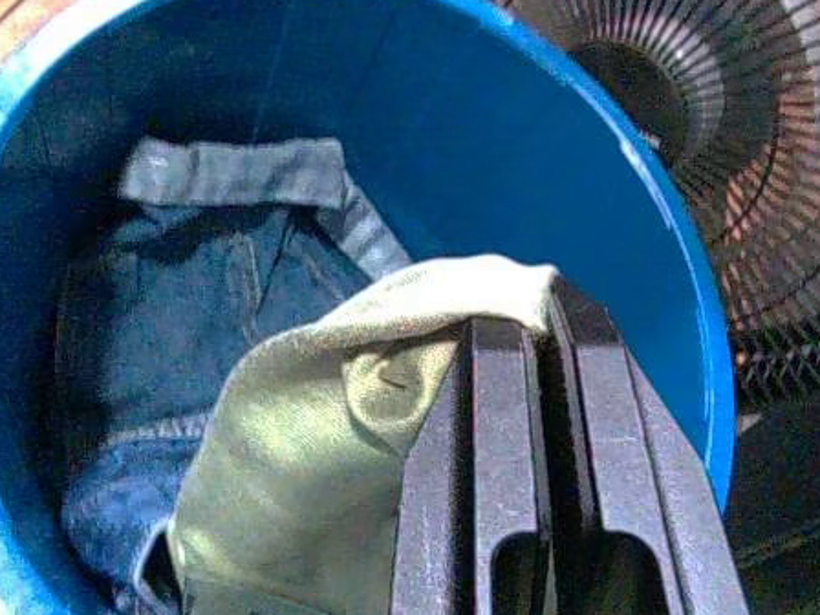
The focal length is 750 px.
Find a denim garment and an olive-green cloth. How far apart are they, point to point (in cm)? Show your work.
Denim garment: pixel (204, 302), depth: about 37.7 cm
Olive-green cloth: pixel (321, 478), depth: about 12.1 cm
Offset in the image plane: about 10.3 cm
Depth offset = 37.7 - 12.1 = 25.6 cm
Total distance = sqrt(offset in the image plane^2 + depth offset^2) = sqrt(10.3^2 + 25.6^2) = 27.6 cm
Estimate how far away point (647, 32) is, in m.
0.390
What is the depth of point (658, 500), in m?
0.069
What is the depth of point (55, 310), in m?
0.336
